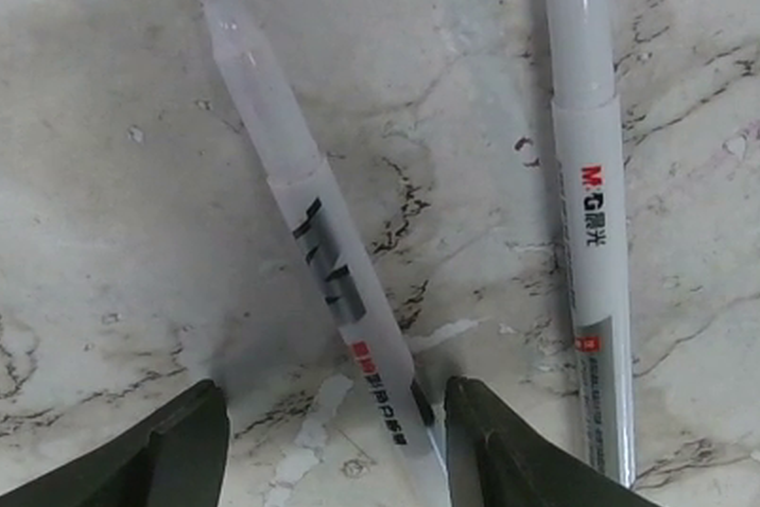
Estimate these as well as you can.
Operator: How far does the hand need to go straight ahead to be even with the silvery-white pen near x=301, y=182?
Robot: 10 mm
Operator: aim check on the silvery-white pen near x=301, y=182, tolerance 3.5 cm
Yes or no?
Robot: No
